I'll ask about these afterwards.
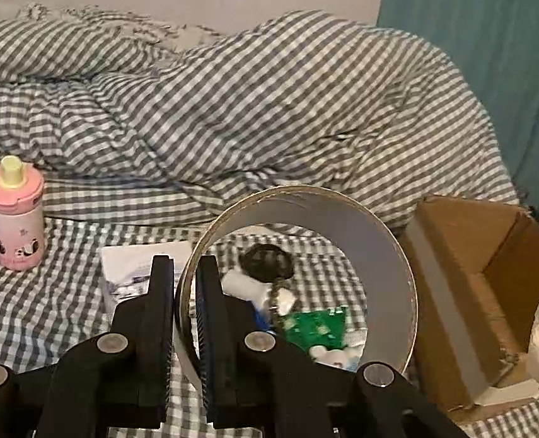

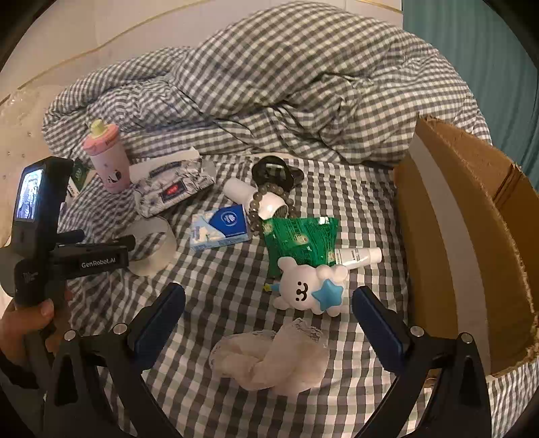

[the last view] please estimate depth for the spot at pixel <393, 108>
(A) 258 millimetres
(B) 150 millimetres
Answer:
(A)
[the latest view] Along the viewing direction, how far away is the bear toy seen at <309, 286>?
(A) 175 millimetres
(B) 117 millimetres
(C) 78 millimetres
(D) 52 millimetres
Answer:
(A)
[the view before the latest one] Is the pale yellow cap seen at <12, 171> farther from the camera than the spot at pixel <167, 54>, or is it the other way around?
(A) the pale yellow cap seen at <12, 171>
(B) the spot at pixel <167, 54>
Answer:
(B)
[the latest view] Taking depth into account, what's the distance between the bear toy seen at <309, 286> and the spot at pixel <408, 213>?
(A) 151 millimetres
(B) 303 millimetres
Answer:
(A)
